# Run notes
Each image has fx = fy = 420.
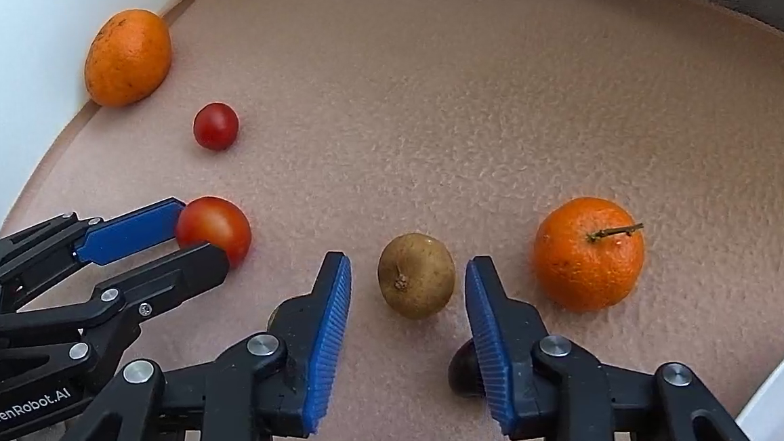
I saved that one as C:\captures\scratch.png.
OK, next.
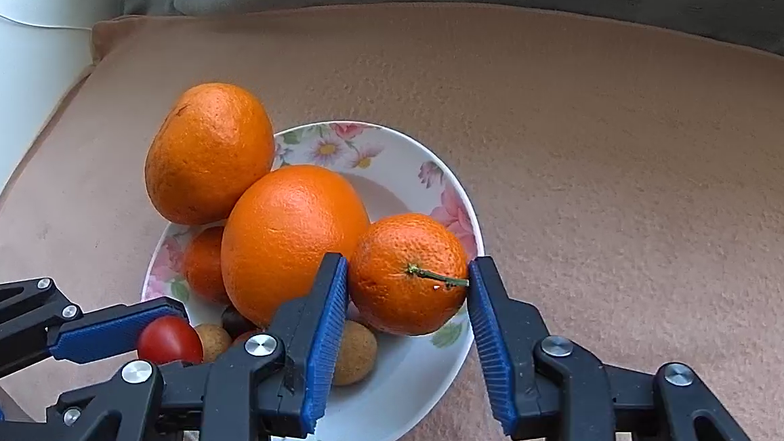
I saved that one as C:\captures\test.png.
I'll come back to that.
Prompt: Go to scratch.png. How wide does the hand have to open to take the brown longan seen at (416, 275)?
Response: Close to 2.5 cm.

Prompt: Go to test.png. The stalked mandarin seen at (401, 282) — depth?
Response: Approximately 10.9 cm.

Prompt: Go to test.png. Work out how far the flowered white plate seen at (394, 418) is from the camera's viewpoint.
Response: About 13.0 cm from the camera.

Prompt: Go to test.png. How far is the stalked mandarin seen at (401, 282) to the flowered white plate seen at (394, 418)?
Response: About 6.4 cm.

